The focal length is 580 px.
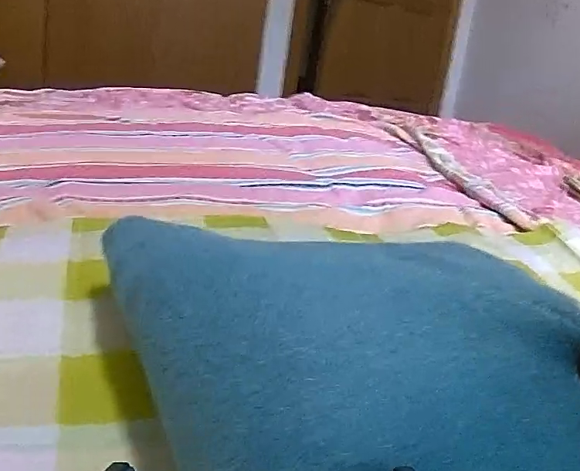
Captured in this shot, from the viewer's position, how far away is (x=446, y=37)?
115.74 inches

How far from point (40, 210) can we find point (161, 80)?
1759 millimetres

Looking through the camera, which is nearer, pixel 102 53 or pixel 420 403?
pixel 420 403

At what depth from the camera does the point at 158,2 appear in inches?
78.31

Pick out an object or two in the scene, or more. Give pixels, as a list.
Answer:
- teal fleece garment (370, 363)

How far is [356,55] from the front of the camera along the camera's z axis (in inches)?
107.31

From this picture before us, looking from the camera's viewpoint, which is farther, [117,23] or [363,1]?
[363,1]

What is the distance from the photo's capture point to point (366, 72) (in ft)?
9.18

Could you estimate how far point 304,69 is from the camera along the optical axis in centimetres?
281.4

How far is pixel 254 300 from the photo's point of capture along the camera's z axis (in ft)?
0.72

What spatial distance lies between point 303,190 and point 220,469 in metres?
0.48

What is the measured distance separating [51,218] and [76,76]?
174.9cm

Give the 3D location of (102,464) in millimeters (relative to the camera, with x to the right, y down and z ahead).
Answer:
(-80, 95, 219)

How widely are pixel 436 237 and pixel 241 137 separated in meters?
0.36

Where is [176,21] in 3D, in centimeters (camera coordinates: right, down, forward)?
(-41.1, -82.3, 204.3)

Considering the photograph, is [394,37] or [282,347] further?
[394,37]

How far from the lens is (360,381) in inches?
7.18

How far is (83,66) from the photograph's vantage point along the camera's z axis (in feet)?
6.55
